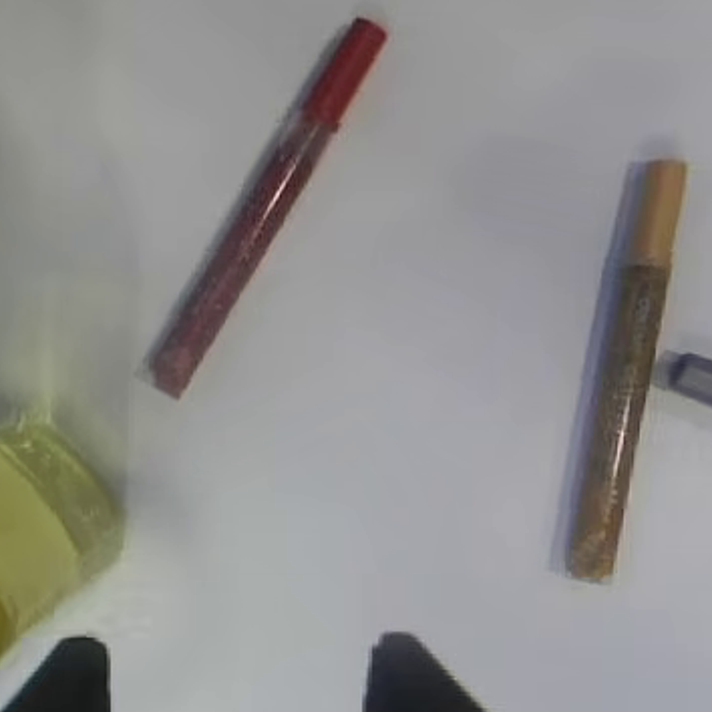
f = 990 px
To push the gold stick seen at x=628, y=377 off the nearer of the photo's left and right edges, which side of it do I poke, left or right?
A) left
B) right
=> A
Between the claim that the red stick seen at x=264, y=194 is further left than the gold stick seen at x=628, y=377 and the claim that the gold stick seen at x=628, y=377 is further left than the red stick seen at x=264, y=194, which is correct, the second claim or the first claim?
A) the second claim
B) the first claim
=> B
